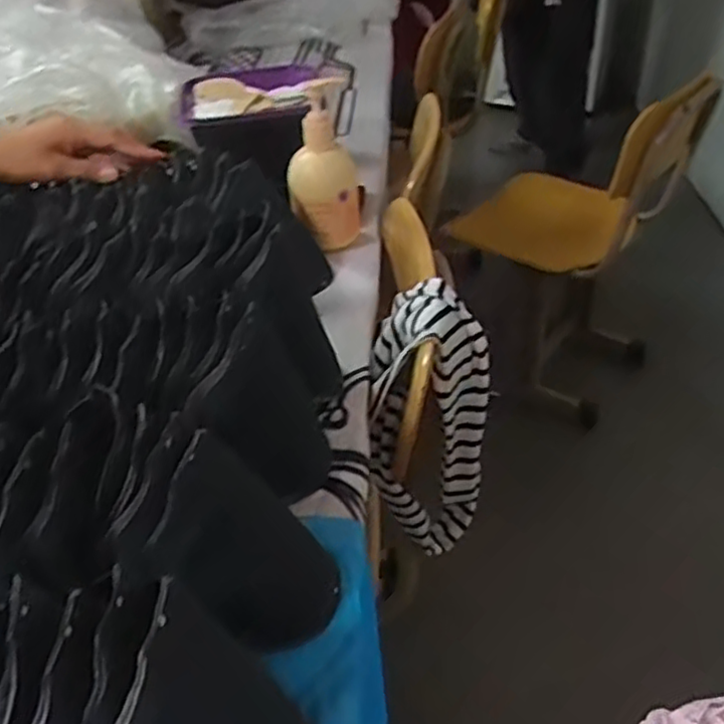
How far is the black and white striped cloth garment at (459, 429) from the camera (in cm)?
68.8
